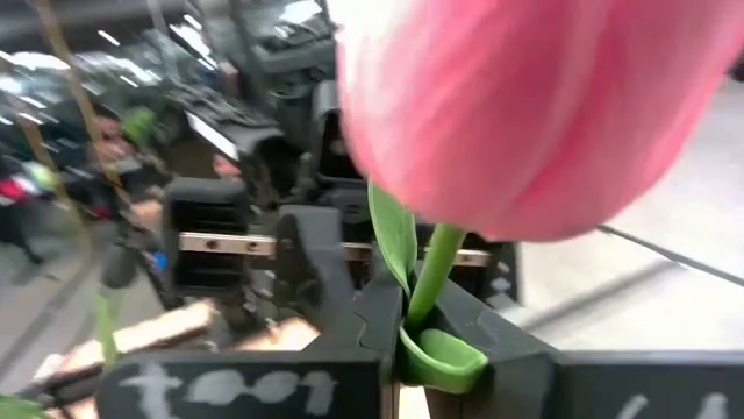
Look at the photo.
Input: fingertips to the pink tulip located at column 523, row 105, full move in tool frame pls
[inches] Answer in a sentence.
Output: It's 0.5 in right, 2.0 in up and 1.6 in back.
